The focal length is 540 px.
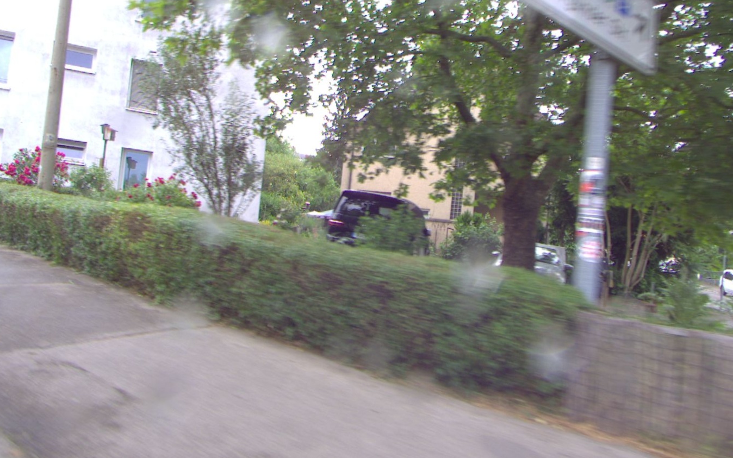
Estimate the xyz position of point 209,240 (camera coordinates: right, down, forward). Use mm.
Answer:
(-1673, 126, 5768)

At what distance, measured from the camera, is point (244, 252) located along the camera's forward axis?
5.46 metres

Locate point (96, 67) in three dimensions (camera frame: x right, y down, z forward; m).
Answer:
(-8.25, -4.76, 16.58)

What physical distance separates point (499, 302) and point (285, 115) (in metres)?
7.80

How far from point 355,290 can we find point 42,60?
15.6 m

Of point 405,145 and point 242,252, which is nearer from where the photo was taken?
point 242,252

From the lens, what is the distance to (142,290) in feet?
23.2

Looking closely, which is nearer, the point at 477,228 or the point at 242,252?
the point at 242,252

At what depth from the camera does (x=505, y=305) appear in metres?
4.16

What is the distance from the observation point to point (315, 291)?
16.6ft

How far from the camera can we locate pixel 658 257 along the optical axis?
71.9 ft

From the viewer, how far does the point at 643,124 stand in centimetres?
666

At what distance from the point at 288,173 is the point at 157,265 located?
123 feet

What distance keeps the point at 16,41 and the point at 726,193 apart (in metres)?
18.0

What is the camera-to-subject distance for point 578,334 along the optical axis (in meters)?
4.16

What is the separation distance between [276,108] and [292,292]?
6.43 meters

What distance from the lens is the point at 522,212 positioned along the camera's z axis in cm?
989

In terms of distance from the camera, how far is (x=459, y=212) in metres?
28.4

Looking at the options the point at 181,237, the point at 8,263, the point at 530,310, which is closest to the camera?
the point at 530,310

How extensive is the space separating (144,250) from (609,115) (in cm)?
531

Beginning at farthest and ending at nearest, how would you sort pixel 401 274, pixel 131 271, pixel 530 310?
pixel 131 271 → pixel 401 274 → pixel 530 310

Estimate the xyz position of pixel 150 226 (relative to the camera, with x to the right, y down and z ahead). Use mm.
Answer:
(-2567, -22, 6462)
